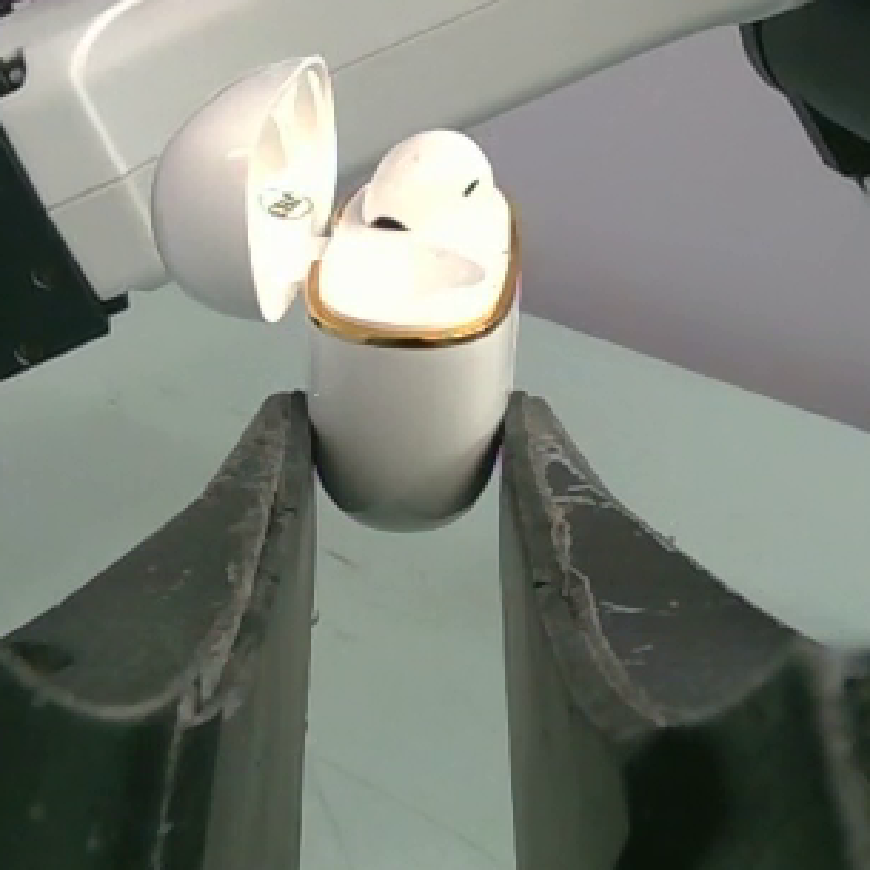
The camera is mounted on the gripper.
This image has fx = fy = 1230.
Q1. Looking at the picture, what's the actual width of the lid at (249, 158), in centimetres?
A1. 1.9 cm

Q2. Distance of the charging case at (409, 292) from the lens, in centimetres?
A2. 12.5 cm

